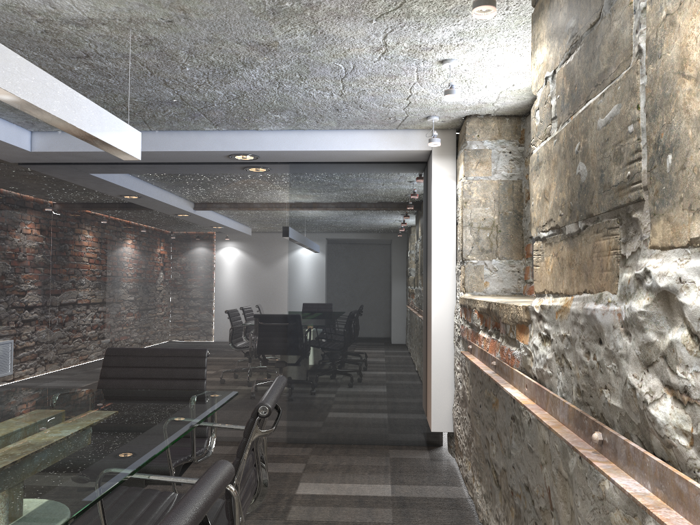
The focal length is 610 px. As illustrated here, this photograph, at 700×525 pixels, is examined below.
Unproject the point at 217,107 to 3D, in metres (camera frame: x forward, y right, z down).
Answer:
(3.50, -0.77, -0.89)

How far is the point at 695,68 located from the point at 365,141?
3106 mm

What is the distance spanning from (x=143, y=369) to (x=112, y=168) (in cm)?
227

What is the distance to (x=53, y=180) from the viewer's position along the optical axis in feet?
14.8

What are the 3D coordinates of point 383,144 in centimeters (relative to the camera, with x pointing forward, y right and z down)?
(397, 22, -77)

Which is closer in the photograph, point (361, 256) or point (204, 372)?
point (204, 372)

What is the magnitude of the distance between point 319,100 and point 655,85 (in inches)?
96.7

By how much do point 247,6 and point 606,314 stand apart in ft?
5.53

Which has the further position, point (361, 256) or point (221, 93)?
point (361, 256)

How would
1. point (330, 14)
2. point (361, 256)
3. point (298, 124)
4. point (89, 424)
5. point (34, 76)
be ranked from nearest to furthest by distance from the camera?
point (34, 76)
point (89, 424)
point (330, 14)
point (298, 124)
point (361, 256)

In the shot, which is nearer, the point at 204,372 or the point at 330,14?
the point at 330,14

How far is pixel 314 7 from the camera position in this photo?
2.23 m

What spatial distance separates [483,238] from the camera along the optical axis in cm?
359

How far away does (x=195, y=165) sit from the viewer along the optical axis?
4.44 m

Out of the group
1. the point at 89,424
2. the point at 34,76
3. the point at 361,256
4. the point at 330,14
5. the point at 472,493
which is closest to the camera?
the point at 34,76

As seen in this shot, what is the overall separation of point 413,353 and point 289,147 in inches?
65.2

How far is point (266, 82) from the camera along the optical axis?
3065mm

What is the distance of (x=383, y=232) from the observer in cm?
433

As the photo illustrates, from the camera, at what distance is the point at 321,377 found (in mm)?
4313

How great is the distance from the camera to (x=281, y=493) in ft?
10.8

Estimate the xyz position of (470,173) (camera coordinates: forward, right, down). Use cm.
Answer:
(361, 72, -53)

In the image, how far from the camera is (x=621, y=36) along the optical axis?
1.24m

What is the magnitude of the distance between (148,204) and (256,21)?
2.43m
